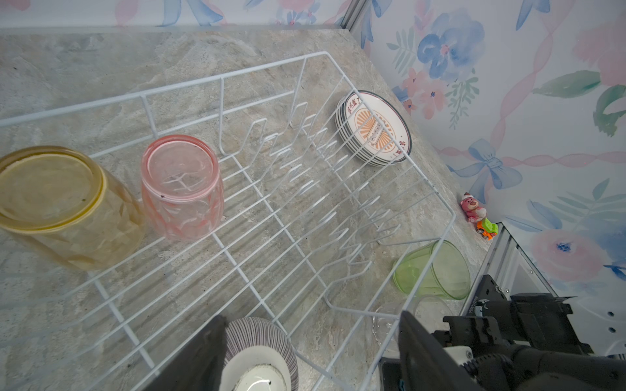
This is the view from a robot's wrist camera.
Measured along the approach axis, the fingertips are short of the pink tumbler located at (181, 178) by 12 centimeters.
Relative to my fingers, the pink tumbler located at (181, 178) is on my left.
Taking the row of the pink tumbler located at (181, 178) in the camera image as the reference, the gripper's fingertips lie below it.
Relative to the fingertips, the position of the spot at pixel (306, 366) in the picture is lower.
